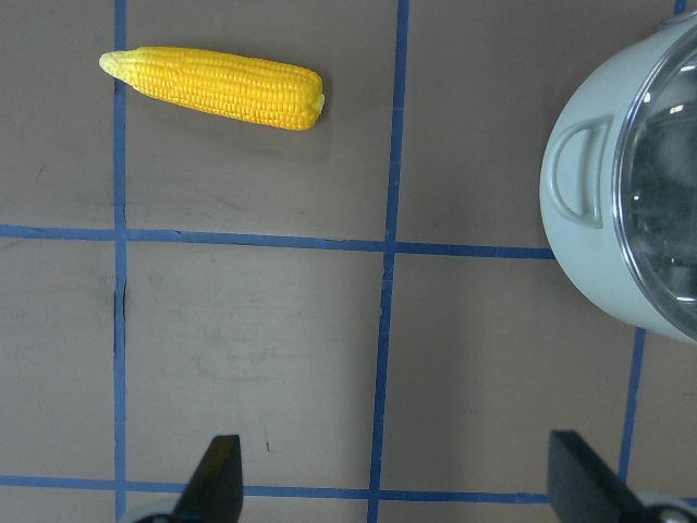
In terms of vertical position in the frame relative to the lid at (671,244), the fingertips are further down.
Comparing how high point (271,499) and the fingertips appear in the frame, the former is lower.
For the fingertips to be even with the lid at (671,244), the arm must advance 26 centimeters.
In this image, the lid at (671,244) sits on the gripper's right.
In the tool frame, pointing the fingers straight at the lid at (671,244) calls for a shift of 25 centimeters right and 5 centimeters up.
